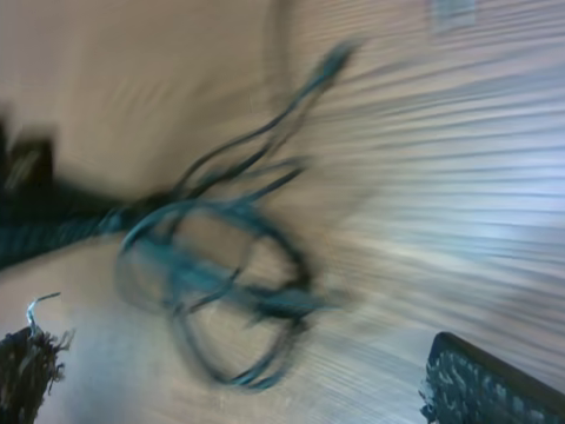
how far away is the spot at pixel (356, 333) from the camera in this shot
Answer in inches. Approximately 10.5 inches.
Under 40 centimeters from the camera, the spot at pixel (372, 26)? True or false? true
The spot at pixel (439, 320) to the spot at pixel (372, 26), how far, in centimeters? About 20.2 centimeters, straight-line.
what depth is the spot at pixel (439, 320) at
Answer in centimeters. The spot at pixel (439, 320) sits about 23.8 centimeters away.
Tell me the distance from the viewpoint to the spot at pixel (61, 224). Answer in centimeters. Depth: 17.5 centimeters.
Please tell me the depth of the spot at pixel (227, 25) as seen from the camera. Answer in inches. Looks like 13.9 inches.
